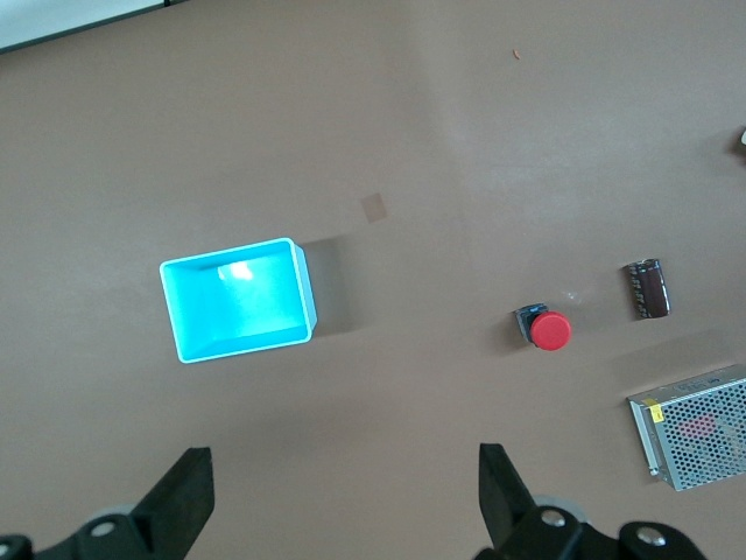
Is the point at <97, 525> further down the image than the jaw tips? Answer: yes
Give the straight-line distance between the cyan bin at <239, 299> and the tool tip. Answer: 0.399 m
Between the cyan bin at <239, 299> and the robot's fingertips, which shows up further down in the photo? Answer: the robot's fingertips
